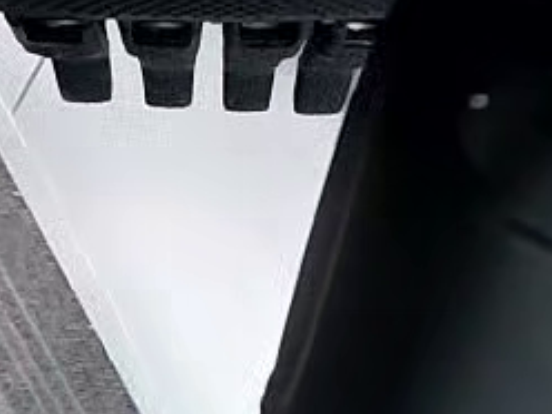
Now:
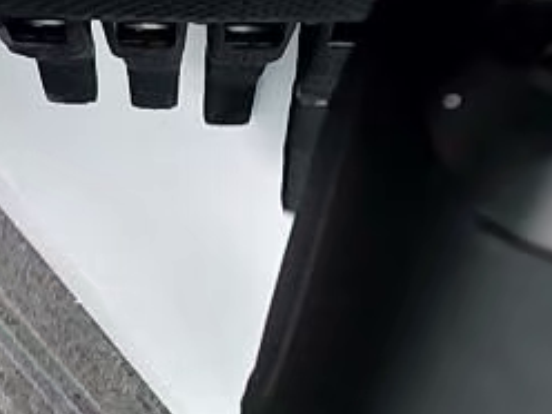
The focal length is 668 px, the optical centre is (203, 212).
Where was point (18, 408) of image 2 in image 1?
out of view
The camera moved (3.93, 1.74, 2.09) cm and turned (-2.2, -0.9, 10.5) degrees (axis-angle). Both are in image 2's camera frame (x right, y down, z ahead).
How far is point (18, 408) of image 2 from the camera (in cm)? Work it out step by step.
Match in image 1: out of view, so can't triangulate
Estimated depth ≈ 57.5 cm
